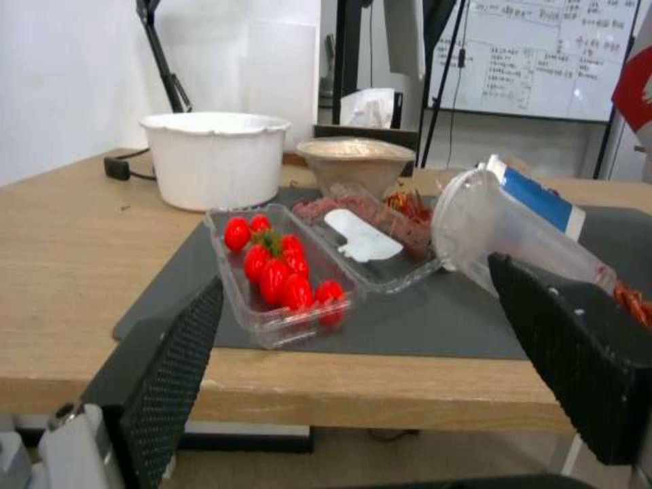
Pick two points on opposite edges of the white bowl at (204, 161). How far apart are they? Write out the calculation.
True size ≈ 17.7 cm
Edge pixels: (153, 163), (282, 158)
Size in pixels = √((282 − 153)² + (163 − 158)²) = 129 px
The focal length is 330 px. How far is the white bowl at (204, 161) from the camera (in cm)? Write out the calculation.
Distance from the camera = focal length × true size ÷ size in pixels = 330 × 17.7 ÷ 129 = 45.3 cm
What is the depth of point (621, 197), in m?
0.658
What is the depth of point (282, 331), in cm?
22.9
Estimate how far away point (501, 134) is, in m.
2.874
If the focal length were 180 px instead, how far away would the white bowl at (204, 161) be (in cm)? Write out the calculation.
Distance from the camera = focal length × true size ÷ size in pixels = 180 × 17.7 ÷ 129 = 24.7 cm
